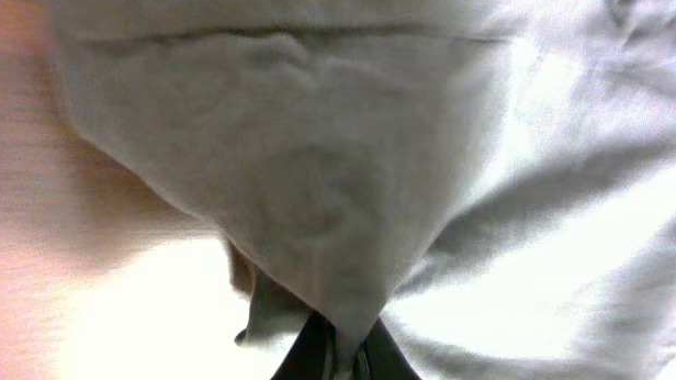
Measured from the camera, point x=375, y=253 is 12 cm away.
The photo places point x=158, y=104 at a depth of 9 cm.
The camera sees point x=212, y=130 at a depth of 10 cm.
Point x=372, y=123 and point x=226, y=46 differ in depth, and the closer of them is point x=226, y=46.
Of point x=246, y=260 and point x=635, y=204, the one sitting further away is point x=635, y=204.
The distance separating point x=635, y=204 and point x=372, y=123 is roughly 15 cm.
